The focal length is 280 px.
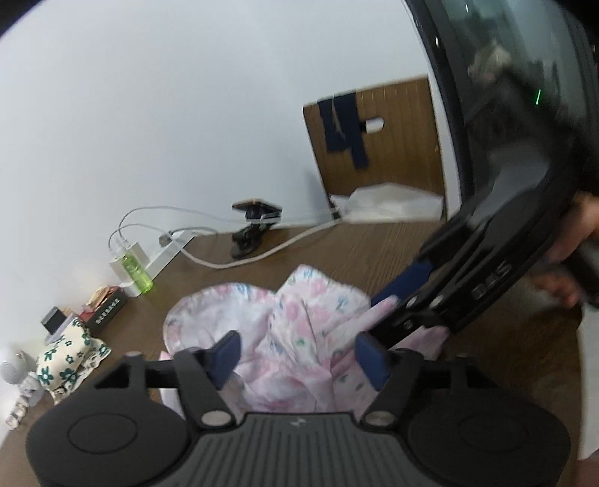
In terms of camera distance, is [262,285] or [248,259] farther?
[248,259]

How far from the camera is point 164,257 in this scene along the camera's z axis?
22.53 inches

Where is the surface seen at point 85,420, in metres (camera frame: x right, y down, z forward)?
(-0.052, 0.037, 0.045)

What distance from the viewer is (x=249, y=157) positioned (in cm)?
87.0

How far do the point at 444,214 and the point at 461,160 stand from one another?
420 mm

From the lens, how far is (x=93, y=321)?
442 millimetres

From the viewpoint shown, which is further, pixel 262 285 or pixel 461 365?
pixel 262 285

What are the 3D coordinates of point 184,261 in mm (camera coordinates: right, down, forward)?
(-238, -19, 547)

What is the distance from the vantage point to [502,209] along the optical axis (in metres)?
0.115

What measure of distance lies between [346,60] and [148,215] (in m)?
0.877

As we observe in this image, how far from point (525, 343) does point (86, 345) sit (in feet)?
1.802

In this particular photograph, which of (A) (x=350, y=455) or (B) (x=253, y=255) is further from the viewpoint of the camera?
(B) (x=253, y=255)

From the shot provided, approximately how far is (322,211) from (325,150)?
0.442 m

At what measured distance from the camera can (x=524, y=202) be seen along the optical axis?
0.097 m

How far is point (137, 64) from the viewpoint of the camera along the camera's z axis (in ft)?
1.701

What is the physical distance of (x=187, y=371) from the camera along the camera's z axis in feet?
0.262

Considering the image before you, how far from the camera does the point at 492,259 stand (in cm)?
9.6

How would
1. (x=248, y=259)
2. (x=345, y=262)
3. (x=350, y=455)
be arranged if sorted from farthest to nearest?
(x=248, y=259) → (x=345, y=262) → (x=350, y=455)

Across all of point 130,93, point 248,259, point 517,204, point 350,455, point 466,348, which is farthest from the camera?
point 130,93

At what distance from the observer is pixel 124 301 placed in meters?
0.504

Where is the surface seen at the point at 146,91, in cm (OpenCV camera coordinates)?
(-42.1, -49.2, 56.3)

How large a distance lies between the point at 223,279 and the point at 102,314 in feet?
0.982

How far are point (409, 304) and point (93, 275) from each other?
66.1 cm
